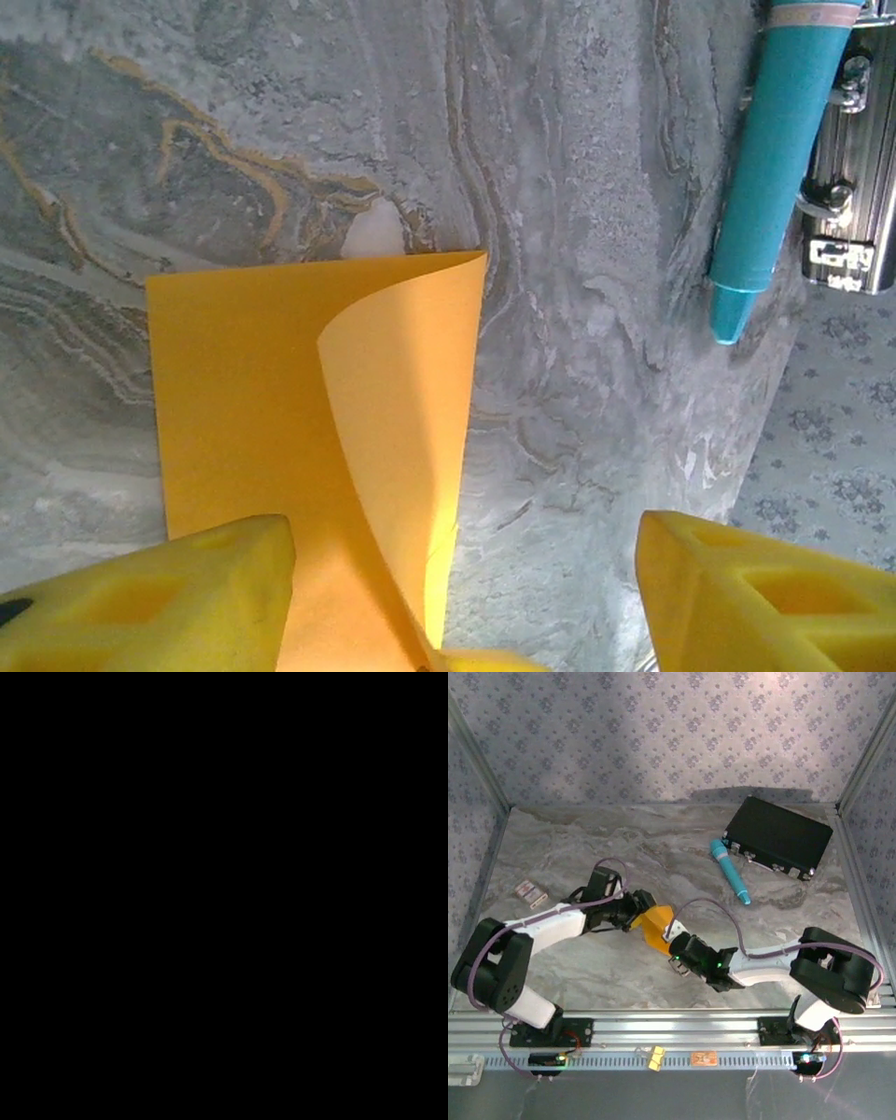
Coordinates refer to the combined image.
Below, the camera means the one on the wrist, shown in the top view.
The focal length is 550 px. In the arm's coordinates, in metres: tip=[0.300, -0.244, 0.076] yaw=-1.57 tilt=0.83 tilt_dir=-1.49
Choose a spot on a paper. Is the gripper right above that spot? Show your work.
Paper: at (282, 406)
Going straight down, the gripper lands at: (282, 422)
Offset right in the image ≈ 0.001 m
Offset up in the image ≈ 0.004 m
Image right, in the arm's axes = (cos(yaw), sin(yaw)) = (cos(-1.57), sin(-1.57)) = (0.001, -1.000)
Image up, in the arm's axes = (-sin(yaw), cos(yaw)) = (1.000, 0.001)
Move = offset right * image right + offset up * image up = 0.001 * (0.001, -1.000) + 0.004 * (1.000, 0.001) = (0.004, -0.001) m
Target = tip + move = (0.300, -0.244) + (0.004, -0.001) = (0.304, -0.245) m
Distance to move = sqrt(0.004^2 + (-0.001)^2) = 0.004 m
Lined up (within 0.02 m)? 0.004 < 0.02, so yes
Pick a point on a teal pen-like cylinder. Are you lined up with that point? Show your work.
Teal pen-like cylinder: at (777, 168)
Going straight down, the gripper lands at: (282, 422)
Offset right in the image ≈ 0.273 m
Offset up in the image ≈ 0.041 m
Image right, in the arm's axes = (cos(yaw), sin(yaw)) = (cos(-1.57), sin(-1.57)) = (0.001, -1.000)
Image up, in the arm's axes = (-sin(yaw), cos(yaw)) = (1.000, 0.001)
Move = offset right * image right + offset up * image up = 0.273 * (0.001, -1.000) + 0.041 * (1.000, 0.001) = (0.041, -0.273) m
Target = tip + move = (0.300, -0.244) + (0.041, -0.273) = (0.341, -0.517) m
Distance to move = sqrt(0.041^2 + (-0.273)^2) = 0.276 m
Lined up (within 0.02 m)? 0.276 >= 0.02, so no
